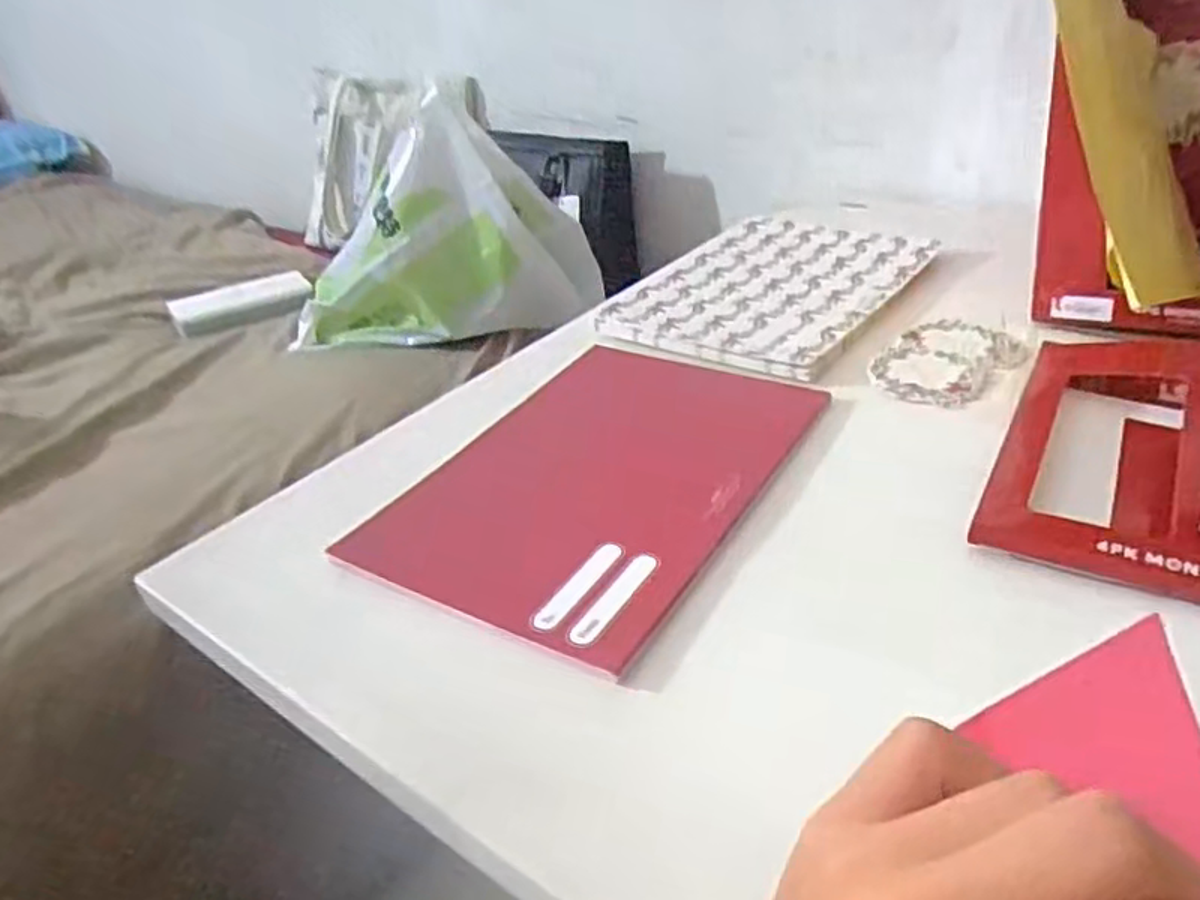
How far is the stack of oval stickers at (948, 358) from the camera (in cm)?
56.2
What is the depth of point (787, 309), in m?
0.67
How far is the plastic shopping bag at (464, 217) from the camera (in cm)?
86.6
